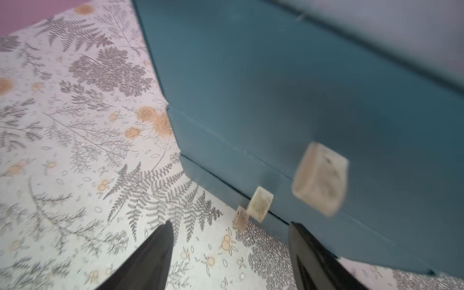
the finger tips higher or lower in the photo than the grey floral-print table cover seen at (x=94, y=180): Lower
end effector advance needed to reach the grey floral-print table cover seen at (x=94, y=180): 5 in
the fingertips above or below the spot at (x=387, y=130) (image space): Below
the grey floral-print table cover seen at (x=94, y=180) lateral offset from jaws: Left by 7 in
